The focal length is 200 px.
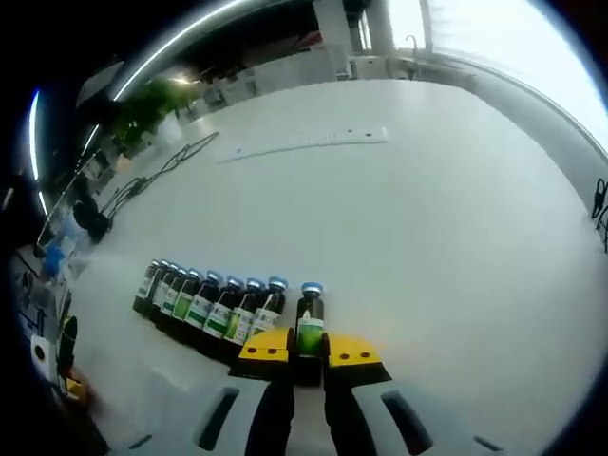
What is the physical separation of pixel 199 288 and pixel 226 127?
1.643 feet

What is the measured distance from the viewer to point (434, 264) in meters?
0.14

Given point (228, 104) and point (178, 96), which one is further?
point (228, 104)

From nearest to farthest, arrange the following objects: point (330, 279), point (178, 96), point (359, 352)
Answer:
point (359, 352), point (330, 279), point (178, 96)

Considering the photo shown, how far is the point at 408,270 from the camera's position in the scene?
0.14 meters

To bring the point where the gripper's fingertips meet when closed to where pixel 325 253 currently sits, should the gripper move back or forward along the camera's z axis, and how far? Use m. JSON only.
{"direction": "forward", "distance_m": 0.036}

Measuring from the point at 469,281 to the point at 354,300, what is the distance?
0.310 feet

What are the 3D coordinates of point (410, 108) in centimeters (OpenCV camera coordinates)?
(20.7, -27.0, 33.7)

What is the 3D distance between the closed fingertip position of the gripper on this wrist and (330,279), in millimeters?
29

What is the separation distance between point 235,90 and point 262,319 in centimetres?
464.5

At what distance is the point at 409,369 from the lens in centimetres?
9.6

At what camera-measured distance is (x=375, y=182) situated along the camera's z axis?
8.07 inches

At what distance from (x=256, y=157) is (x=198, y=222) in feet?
0.47

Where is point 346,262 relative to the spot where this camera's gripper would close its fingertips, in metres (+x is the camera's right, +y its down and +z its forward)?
(0.013, -0.033, 0.027)

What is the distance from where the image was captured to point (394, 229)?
0.540ft

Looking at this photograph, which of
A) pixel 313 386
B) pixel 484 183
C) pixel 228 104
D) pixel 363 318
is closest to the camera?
pixel 313 386

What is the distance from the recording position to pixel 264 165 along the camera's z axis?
273 mm

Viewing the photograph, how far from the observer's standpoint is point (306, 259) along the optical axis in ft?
0.54

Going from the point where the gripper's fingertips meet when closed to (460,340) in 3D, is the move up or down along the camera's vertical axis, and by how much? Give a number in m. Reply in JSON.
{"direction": "down", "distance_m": 0.018}

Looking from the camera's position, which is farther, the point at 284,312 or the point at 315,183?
the point at 315,183

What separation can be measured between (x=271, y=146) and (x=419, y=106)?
341 millimetres

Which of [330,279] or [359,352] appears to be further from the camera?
[330,279]

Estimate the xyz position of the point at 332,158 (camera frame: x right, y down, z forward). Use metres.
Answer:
(0.022, -0.099, 0.249)

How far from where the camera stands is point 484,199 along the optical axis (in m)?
0.16

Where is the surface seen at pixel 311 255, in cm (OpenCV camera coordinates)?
(-0.3, 1.8, 16.5)

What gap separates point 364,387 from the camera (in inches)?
2.17

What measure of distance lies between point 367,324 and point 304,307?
45 millimetres
